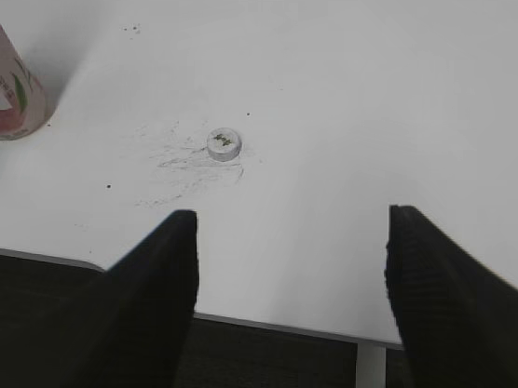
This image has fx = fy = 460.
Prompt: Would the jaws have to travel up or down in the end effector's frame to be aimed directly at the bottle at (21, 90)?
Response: down

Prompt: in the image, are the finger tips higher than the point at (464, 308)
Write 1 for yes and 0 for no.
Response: 1

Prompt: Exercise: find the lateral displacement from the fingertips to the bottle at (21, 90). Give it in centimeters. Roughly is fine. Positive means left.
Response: 22

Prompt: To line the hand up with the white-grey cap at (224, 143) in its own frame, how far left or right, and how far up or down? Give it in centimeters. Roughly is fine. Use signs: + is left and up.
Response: [6, -9]

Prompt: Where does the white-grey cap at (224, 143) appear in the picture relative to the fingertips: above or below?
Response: above

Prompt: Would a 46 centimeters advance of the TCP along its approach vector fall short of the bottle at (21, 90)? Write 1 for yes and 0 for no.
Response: 0

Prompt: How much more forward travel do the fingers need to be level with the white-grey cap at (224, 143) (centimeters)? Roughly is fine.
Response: 27

